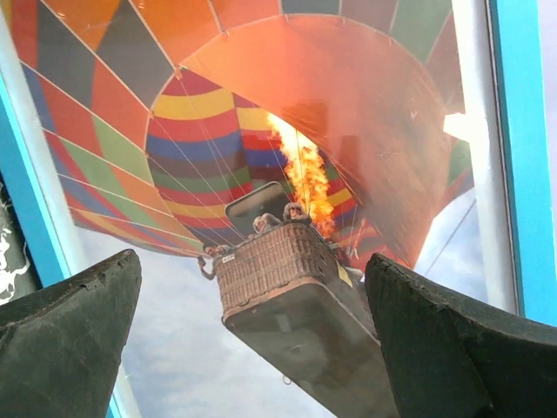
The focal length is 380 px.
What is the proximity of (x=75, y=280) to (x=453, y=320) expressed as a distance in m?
0.099

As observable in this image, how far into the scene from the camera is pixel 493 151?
237 millimetres

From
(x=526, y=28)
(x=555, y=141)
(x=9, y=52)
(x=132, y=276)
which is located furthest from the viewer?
(x=555, y=141)

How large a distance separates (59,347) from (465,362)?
0.091m

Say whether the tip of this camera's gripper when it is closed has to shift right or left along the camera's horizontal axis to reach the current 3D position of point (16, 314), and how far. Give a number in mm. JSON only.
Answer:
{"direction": "left", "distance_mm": 47}

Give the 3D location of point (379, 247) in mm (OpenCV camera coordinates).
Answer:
(68, 26, 260)

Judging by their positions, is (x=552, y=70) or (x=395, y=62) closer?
(x=395, y=62)

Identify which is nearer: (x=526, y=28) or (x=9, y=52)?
(x=526, y=28)

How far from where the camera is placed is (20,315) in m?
0.078

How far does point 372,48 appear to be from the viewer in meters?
0.223

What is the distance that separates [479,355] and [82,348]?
9.4 cm

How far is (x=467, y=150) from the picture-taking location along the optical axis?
23.8 centimetres

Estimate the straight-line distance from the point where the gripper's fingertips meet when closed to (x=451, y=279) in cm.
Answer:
17.2

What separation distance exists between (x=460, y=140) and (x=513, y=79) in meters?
0.043

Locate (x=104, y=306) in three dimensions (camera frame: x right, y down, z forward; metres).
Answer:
(-0.053, 0.030, 0.111)

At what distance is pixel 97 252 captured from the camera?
276 mm

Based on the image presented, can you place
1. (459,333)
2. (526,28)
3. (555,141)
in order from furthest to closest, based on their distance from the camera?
(555,141)
(526,28)
(459,333)

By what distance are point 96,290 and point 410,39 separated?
21.2cm

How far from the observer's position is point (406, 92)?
233mm

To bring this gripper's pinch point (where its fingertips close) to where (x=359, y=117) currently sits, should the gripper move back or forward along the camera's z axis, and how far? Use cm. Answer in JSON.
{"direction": "forward", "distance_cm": 8.8}

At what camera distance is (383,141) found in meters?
0.242

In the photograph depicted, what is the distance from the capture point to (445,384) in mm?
88

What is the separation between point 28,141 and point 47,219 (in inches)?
2.18

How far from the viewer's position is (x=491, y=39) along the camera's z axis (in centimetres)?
22.0

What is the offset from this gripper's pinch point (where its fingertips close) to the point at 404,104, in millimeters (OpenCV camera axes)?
(87, -83, 86)

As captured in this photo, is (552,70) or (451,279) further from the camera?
(552,70)

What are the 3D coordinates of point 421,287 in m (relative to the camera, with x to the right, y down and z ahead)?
(0.039, 0.022, 0.105)
